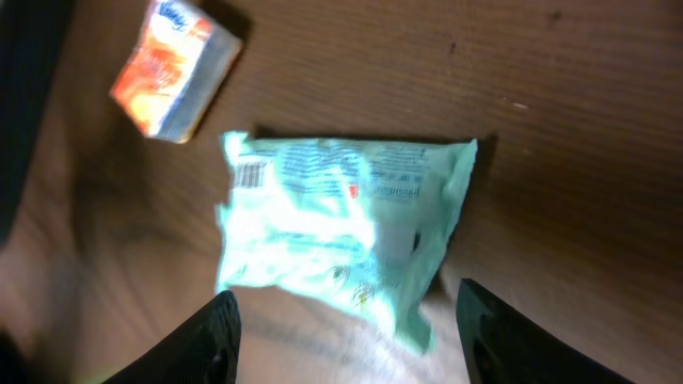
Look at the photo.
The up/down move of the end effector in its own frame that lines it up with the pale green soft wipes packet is 0.2 cm up.
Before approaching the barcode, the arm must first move 4.2 cm to the left and 0.9 cm up.
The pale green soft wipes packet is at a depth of 14.1 cm.
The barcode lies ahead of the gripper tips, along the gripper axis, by 7.9 cm.
